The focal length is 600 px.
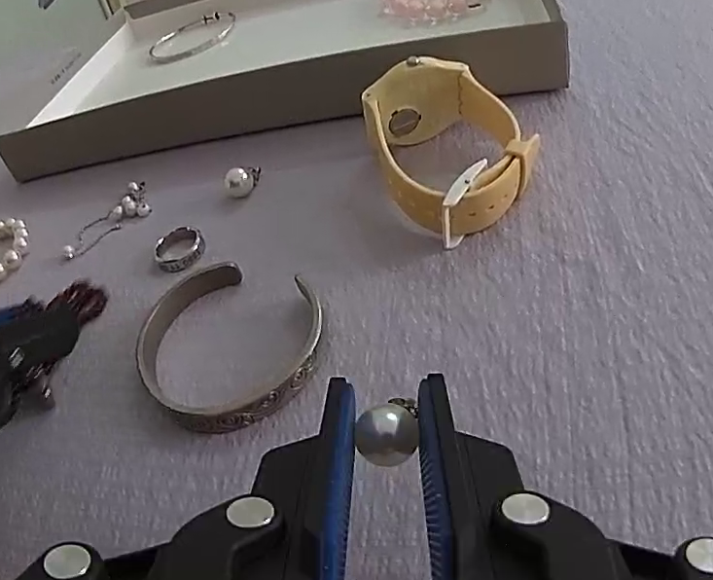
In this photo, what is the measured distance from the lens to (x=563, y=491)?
0.451 ft

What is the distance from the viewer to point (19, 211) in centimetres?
30.7

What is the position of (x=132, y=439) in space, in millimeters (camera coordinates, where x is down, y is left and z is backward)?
(49, 72, -181)

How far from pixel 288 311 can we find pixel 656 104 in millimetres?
185

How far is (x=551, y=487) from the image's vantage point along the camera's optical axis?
0.458 feet

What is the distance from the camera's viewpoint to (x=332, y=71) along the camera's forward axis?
26.2cm

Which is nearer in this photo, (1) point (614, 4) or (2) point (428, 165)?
(2) point (428, 165)

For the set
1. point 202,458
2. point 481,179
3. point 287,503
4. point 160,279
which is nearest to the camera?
point 287,503

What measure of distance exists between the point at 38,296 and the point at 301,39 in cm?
23.3

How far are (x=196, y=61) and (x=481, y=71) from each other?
0.22 metres

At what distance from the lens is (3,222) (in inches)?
11.49

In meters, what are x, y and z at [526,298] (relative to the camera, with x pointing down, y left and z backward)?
(0.003, -0.053, -0.183)

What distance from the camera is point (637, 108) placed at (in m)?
0.24

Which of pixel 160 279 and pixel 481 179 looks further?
pixel 160 279

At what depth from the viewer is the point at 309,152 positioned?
270mm

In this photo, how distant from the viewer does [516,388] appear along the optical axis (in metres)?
0.16

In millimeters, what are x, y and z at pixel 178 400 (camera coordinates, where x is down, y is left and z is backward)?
(36, 58, -188)

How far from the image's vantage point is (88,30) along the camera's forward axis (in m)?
1.37

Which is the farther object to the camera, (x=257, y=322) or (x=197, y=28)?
(x=197, y=28)

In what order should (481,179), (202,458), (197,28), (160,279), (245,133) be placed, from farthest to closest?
(197,28)
(245,133)
(160,279)
(481,179)
(202,458)

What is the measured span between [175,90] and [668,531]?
10.78 inches

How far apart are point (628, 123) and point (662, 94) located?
3.1 centimetres

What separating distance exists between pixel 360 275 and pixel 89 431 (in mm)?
109
